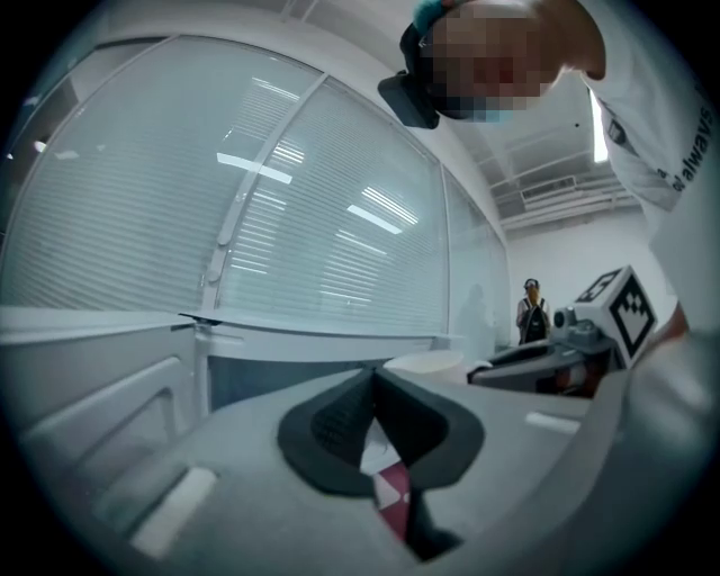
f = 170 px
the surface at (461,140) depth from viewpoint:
2027 mm.
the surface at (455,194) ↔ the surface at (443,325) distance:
1317 mm.
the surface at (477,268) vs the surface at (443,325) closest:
The surface at (443,325).
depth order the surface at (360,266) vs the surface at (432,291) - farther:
The surface at (432,291).
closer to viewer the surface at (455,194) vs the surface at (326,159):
The surface at (326,159).
